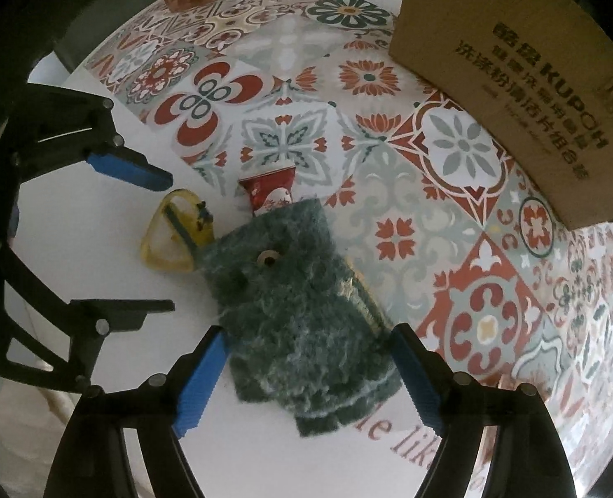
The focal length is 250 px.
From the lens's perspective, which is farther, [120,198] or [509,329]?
[120,198]

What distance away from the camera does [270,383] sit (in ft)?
0.34

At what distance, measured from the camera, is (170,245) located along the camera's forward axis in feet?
0.49

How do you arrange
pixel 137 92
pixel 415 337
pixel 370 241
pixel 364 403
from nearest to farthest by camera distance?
pixel 415 337 → pixel 364 403 → pixel 370 241 → pixel 137 92

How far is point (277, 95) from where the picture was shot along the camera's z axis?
166mm

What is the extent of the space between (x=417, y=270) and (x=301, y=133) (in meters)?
0.12

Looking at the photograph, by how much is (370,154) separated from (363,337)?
114 mm

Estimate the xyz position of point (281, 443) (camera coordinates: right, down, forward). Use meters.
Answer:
(-0.016, 0.125, 0.128)

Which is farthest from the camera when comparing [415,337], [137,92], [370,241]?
[137,92]

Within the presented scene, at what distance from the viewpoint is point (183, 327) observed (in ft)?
0.47

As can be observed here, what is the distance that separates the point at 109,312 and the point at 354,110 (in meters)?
0.19

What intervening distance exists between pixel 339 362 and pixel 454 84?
8.25 inches

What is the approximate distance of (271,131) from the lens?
16.1 cm

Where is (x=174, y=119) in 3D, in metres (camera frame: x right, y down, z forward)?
(-0.109, -0.108, 0.169)

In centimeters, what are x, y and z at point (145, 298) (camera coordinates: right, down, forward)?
(-11.1, 3.3, 14.7)

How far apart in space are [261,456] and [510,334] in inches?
7.65

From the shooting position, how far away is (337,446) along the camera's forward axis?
0.413 feet

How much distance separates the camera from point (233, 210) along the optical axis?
0.15 metres

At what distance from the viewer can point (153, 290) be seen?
0.485ft

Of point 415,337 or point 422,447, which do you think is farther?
point 422,447

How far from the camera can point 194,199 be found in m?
0.13

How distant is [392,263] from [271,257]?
0.246ft

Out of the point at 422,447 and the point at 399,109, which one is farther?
the point at 399,109
